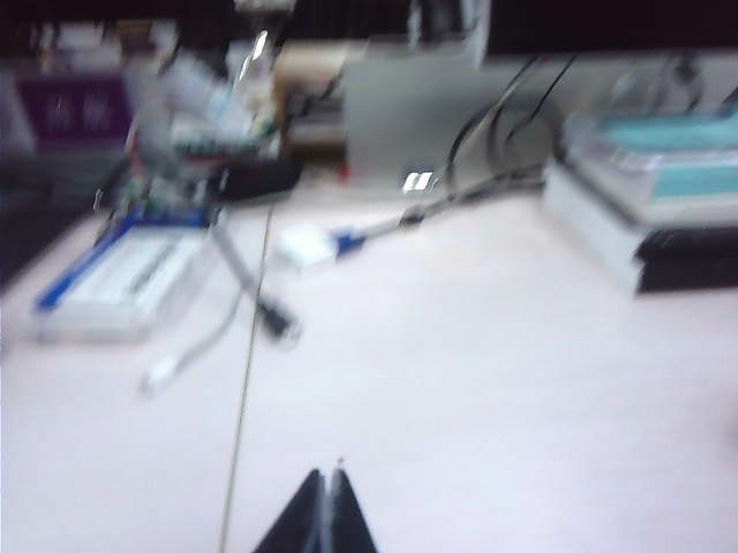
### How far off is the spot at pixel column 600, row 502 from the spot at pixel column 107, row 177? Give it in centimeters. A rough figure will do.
My estimate is 58 centimeters.

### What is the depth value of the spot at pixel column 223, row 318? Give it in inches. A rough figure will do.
I'd say 17 inches.

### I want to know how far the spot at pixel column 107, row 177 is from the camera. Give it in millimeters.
Estimated at 599 millimeters.

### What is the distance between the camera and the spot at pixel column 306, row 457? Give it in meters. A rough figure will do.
Somewhere near 0.30 meters.

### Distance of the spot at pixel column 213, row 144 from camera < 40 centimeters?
no

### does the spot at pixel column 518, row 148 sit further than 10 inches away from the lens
yes

